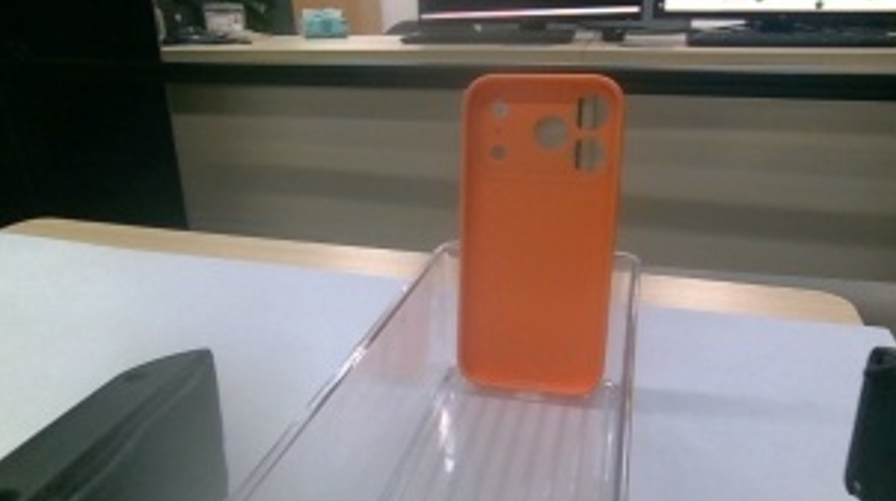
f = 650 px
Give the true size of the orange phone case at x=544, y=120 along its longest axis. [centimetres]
15.2
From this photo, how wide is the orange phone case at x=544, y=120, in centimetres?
7.4
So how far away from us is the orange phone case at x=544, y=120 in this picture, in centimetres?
30.2
